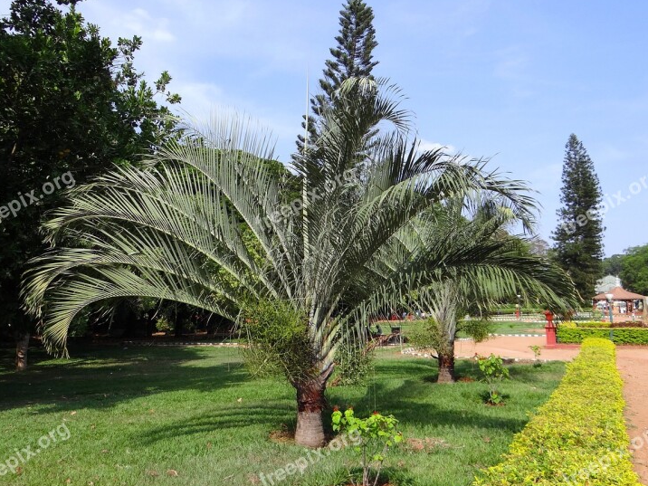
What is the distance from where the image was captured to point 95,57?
9.61 m

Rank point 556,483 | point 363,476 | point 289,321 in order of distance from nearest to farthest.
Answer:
point 556,483 → point 363,476 → point 289,321

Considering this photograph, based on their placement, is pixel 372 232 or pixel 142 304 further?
pixel 142 304

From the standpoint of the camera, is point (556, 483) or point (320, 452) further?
point (320, 452)

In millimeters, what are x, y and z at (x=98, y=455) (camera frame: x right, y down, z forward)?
(-2382, 2244, 5446)

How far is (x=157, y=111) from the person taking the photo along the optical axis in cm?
1068

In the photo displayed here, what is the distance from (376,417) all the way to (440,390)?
5.65 m

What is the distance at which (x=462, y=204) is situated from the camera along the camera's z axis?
4781 mm

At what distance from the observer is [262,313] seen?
16.6 ft

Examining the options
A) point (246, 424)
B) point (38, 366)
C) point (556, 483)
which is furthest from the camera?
point (38, 366)

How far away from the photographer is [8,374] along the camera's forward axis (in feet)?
43.1

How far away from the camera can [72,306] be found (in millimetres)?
5532

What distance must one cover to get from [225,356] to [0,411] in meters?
9.26

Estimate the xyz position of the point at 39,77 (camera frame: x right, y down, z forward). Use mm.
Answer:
(-4385, -2554, 7829)

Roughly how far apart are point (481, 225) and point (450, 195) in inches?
77.1

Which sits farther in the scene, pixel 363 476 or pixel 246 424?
pixel 246 424

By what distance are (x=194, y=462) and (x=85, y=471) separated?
100 cm

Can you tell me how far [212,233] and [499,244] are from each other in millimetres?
2957

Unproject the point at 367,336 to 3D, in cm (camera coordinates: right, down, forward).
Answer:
(48, 100, 550)

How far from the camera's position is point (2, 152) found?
7.96 m

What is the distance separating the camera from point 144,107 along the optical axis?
34.9 feet

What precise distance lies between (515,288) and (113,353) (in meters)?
17.4

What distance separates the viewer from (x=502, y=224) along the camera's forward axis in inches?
266
